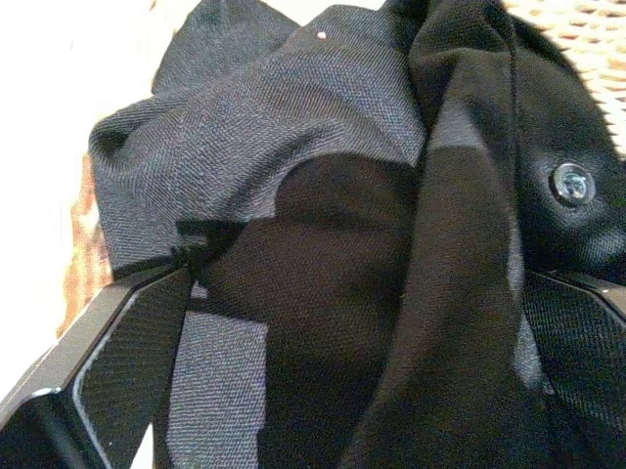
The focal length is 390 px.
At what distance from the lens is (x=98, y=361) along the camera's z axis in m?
0.065

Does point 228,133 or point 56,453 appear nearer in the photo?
point 56,453

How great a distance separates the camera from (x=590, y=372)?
0.264 feet

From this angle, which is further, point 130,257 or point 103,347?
point 130,257

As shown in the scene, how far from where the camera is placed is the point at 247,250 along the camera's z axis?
9.6cm

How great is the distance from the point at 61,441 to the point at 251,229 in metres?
0.056

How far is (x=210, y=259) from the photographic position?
0.100m

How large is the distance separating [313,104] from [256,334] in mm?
57

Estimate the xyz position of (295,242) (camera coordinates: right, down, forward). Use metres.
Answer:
(-0.004, 0.001, 0.092)

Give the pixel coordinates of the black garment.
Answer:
(323, 146)

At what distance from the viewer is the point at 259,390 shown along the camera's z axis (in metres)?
0.088

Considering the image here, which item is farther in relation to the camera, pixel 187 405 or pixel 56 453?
pixel 187 405

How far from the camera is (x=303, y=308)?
0.087 metres

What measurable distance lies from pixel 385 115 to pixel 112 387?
0.272 feet

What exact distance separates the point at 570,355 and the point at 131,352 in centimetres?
9.2

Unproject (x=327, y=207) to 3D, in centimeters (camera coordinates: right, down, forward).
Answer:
(0.3, -0.7, 9.1)

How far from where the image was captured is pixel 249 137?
0.093 metres

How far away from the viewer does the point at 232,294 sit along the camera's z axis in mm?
95
